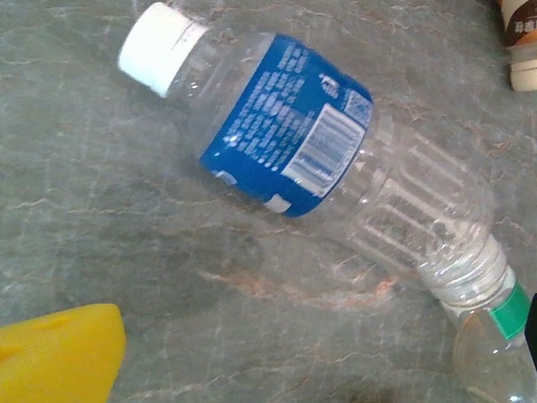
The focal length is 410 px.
| grip width for the ribbed white cap seen at x=163, y=36 | 0.02 meters |
| the blue-labelled bottle z-depth | 0.14 meters |
| estimated 3D distance, the ribbed white cap seen at x=163, y=36 to the blue-labelled bottle seen at x=287, y=129 | 0.05 meters |
